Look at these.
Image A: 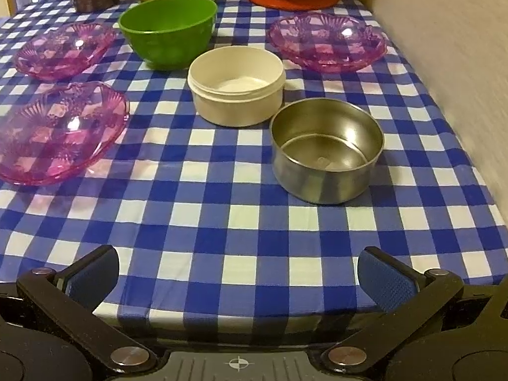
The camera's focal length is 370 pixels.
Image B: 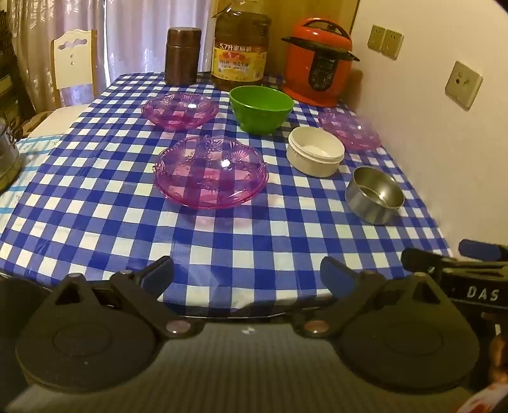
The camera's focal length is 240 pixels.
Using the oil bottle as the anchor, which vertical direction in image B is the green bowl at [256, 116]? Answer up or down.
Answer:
down
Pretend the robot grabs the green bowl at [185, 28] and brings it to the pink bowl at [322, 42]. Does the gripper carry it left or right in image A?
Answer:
right
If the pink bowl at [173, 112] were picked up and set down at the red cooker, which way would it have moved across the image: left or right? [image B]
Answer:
right
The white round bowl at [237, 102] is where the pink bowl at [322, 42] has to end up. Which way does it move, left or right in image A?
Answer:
left
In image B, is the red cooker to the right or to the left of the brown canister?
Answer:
right
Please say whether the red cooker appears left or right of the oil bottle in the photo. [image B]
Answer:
right
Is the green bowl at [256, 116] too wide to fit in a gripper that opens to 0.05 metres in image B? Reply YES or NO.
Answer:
YES
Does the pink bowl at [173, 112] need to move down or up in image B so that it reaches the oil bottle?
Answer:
up
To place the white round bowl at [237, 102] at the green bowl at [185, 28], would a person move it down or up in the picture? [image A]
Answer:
up
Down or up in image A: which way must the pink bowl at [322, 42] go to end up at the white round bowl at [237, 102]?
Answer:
down
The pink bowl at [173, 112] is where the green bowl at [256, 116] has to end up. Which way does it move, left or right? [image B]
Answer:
left
